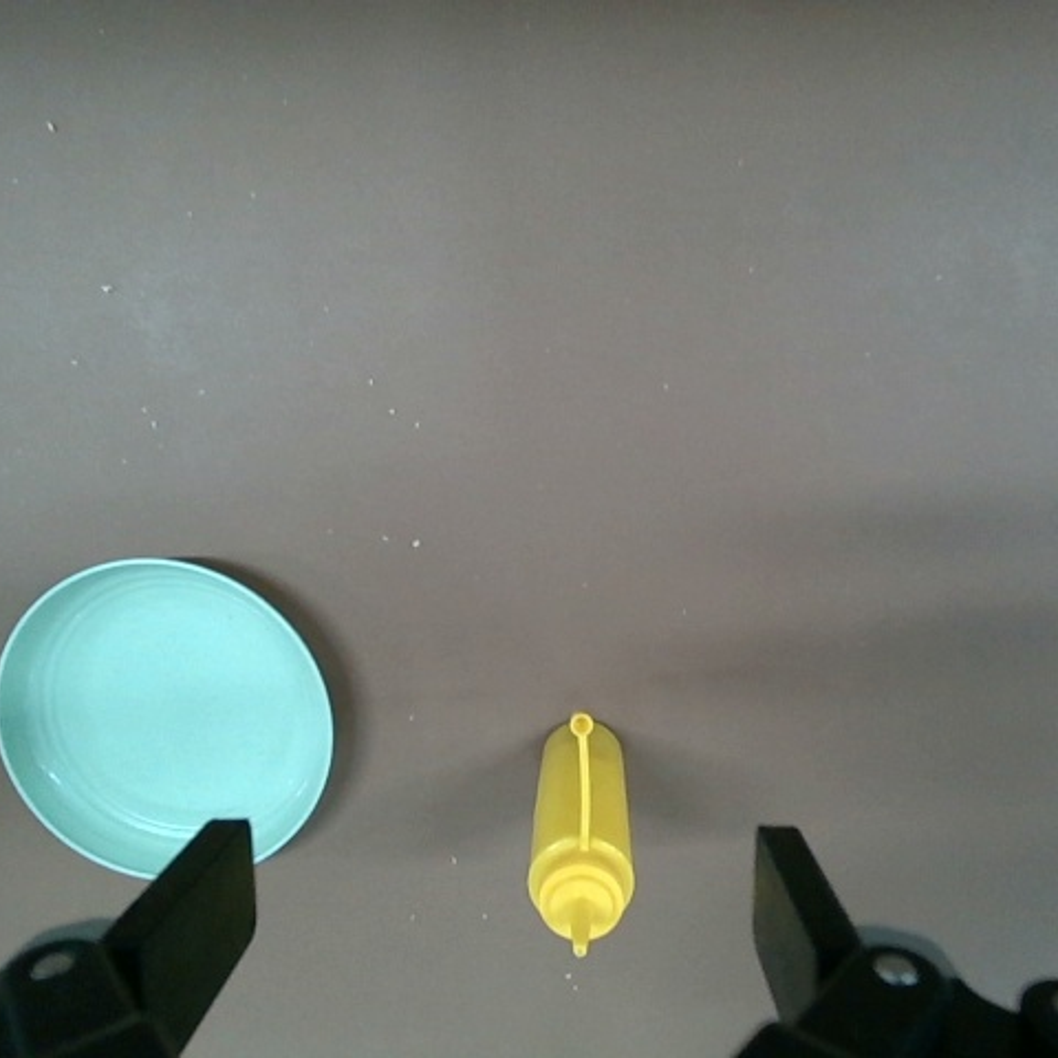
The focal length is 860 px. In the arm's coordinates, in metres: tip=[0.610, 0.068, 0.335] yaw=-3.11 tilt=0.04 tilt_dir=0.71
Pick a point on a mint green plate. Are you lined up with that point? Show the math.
Mint green plate: pixel (162, 713)
Where the gripper would land: (562, 555)
Gap right in the picture: about -0.244 m
Gap up in the picture: about -0.094 m
Picture right, in the arm's axes = (cos(yaw), sin(yaw)) = (cos(-3.11), sin(-3.11)) = (-1.000, -0.032)
Picture up, in the arm's axes = (-sin(yaw), cos(yaw)) = (0.032, -1.000)
Move = gap right * picture right + gap up * picture up = -0.244 * (-1.000, -0.032) + (-0.094) * (0.032, -1.000) = (0.241, 0.102) m
New position = tip + move = (0.610, 0.068) + (0.241, 0.102) = (0.851, 0.170) m
Distance to move = sqrt(0.241^2 + 0.102^2) = 0.262 m
Lined up (within 0.02 m)? 0.262 >= 0.02, so no
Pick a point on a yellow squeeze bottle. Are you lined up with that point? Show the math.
Yellow squeeze bottle: pixel (580, 827)
Where the gripper would land: (562, 555)
Gap right in the picture: about 0.010 m
Gap up in the picture: about -0.109 m
Picture right, in the arm's axes = (cos(yaw), sin(yaw)) = (cos(-3.11), sin(-3.11)) = (-1.000, -0.032)
Picture up, in the arm's axes = (-sin(yaw), cos(yaw)) = (0.032, -1.000)
Move = gap right * picture right + gap up * picture up = 0.010 * (-1.000, -0.032) + (-0.109) * (0.032, -1.000) = (-0.013, 0.109) m
New position = tip + move = (0.610, 0.068) + (-0.013, 0.109) = (0.597, 0.177) m
Distance to move = sqrt((-0.013)^2 + 0.109^2) = 0.110 m
Lined up (within 0.02 m)? 0.110 >= 0.02, so no
